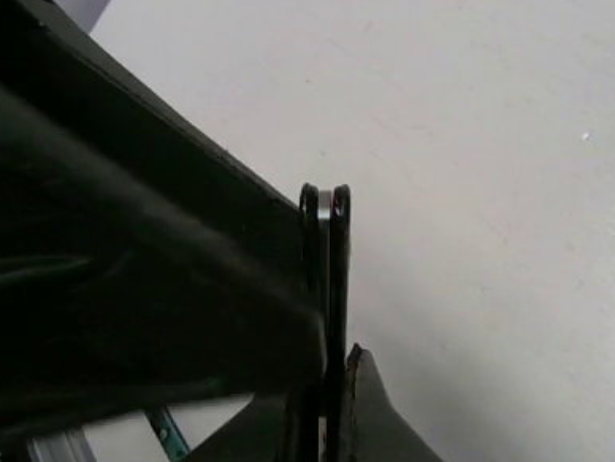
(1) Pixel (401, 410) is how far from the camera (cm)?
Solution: About 29.8 cm.
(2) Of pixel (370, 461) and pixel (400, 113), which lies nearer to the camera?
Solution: Pixel (370, 461) is nearer the lens.
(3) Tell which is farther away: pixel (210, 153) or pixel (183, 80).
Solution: My answer is pixel (183, 80).
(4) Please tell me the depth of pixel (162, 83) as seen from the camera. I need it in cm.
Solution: Approximately 52.7 cm.
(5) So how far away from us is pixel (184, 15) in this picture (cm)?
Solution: Roughly 53.9 cm.
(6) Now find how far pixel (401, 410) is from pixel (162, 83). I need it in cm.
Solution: Straight line: 34.9 cm.
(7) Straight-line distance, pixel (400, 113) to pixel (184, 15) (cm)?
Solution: About 26.0 cm apart.
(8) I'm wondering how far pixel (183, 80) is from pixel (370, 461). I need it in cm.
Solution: I'd say 46.8 cm.
